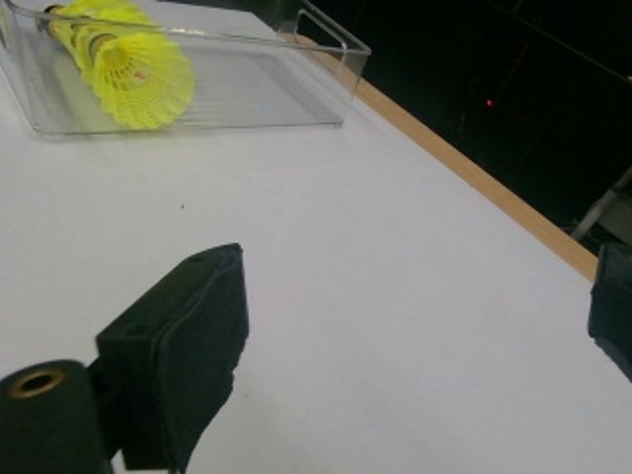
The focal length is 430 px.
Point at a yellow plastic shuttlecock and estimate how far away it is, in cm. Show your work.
Pixel: (135, 66)
Edge pixels: (86, 81), (157, 32)
Apparent span = sqrt((157 - 86)^2 + (81 - 32)^2) = 86 px
Physical span ≈ 5.3 cm
Depth = focal length * physical span / apparent span = 430 * 5.3 / 86 = 26.5 cm
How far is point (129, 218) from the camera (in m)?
0.246
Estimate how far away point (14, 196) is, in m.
0.228
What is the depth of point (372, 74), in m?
1.529
